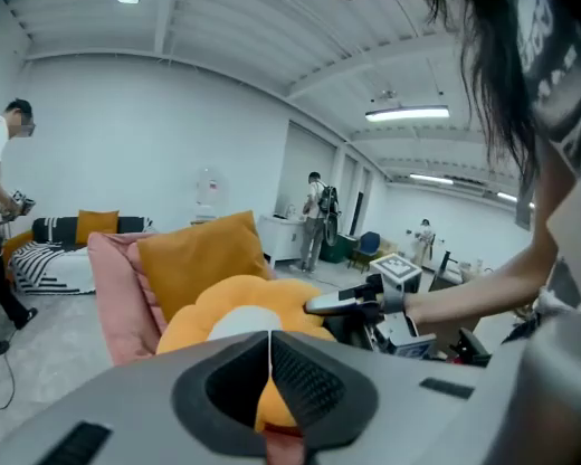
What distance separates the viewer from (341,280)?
262.2 centimetres

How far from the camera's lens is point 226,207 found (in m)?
2.251

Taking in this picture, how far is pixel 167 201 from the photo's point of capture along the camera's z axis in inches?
67.34

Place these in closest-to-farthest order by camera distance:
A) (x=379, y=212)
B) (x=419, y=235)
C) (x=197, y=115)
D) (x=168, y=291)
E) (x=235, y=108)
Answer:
(x=168, y=291) < (x=197, y=115) < (x=235, y=108) < (x=419, y=235) < (x=379, y=212)

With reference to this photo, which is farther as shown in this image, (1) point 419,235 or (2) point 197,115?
(1) point 419,235

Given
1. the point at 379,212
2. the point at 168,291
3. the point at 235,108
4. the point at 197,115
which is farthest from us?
the point at 379,212

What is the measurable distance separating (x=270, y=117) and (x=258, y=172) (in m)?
0.925

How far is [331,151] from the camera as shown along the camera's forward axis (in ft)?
11.847

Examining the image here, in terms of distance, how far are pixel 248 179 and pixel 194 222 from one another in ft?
3.461

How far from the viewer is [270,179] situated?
2.656 metres

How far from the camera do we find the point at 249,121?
7.184 ft

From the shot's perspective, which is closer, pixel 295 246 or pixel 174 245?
pixel 174 245

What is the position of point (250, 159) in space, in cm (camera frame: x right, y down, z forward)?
(-56.0, -108.9, 234.1)

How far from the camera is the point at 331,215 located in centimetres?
250.2

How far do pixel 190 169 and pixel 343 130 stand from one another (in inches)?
122.68

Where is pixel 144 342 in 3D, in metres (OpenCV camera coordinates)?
(-0.324, 0.247, 0.245)

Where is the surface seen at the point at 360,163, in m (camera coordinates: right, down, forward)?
(1.863, -1.824, 4.257)

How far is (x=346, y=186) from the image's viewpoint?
4286 mm

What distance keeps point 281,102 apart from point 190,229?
2.938m

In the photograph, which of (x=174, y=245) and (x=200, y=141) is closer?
(x=174, y=245)

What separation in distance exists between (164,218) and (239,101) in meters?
1.927

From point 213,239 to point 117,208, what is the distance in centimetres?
195.5

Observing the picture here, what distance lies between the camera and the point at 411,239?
4.596 meters
